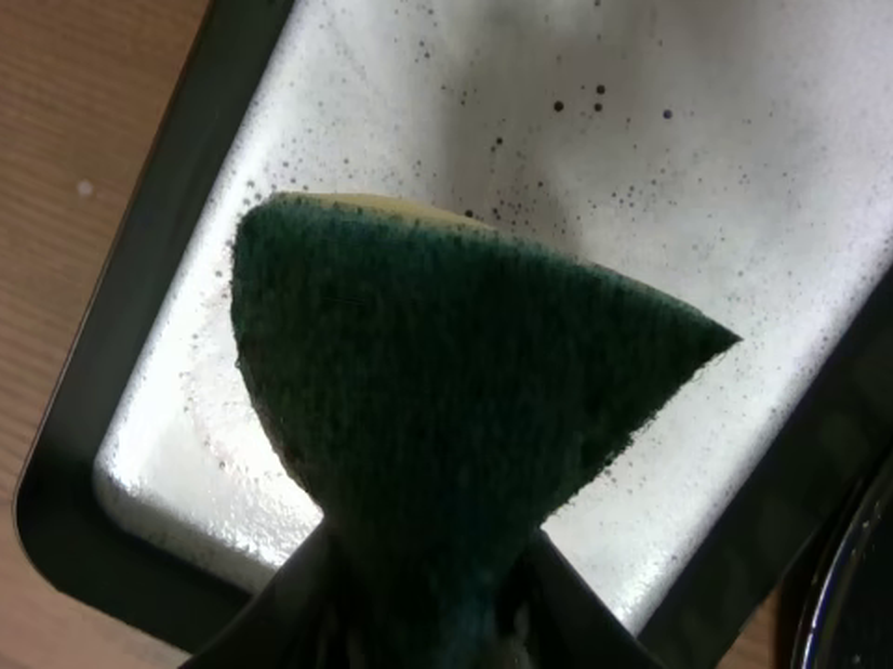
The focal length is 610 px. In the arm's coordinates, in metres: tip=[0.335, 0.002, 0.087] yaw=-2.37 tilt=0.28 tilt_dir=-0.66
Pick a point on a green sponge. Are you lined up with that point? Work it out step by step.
Green sponge: pixel (443, 409)
Where the gripper would land: (424, 548)
Error right in the image ≈ 0.003 m
Error up in the image ≈ 0.029 m
Image right, in the arm's axes = (cos(yaw), sin(yaw)) = (cos(-2.37), sin(-2.37)) = (-0.717, -0.697)
Image up, in the arm's axes = (-sin(yaw), cos(yaw)) = (0.697, -0.717)
Move = error right × image right + error up × image up = 0.003 × (-0.717, -0.697) + 0.029 × (0.697, -0.717) = (0.018, -0.023) m
New position = tip + move = (0.335, 0.002) + (0.018, -0.023) = (0.353, -0.021) m
Length of the move = √(0.018² + (-0.023)²) = 0.029 m
Lined up (within 0.02 m)? 0.029 ≥ 0.02, so no
